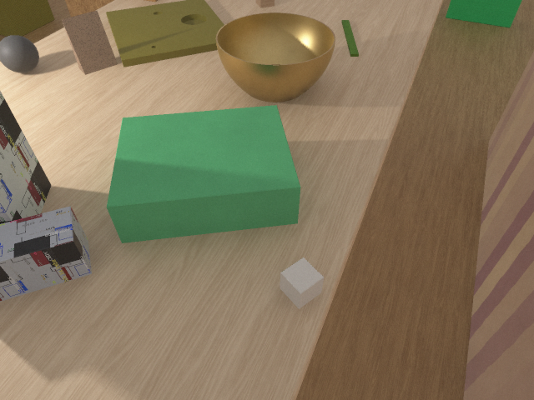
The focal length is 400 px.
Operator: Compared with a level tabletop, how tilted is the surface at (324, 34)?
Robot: Roughly 83°.
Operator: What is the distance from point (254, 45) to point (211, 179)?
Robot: Roughly 34.1 cm.
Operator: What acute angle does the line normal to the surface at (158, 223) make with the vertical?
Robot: Roughly 90°.
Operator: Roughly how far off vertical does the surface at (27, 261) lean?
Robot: Roughly 0°.
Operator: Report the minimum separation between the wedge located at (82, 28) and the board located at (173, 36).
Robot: Roughly 0.8 cm.
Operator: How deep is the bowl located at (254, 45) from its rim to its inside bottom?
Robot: Roughly 7.0 cm.
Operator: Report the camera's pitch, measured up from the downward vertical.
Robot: Roughly 44°.
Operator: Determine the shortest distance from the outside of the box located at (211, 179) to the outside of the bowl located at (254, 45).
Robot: Roughly 5.8 cm.
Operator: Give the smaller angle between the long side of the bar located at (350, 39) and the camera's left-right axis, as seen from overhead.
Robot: Roughly 89°.
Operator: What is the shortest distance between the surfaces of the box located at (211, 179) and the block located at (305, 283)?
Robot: Roughly 6.2 cm.
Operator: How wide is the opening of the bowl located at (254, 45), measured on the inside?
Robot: Roughly 16.6 cm.
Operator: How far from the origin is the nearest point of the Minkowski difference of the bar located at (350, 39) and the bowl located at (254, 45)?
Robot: Roughly 9.3 cm.
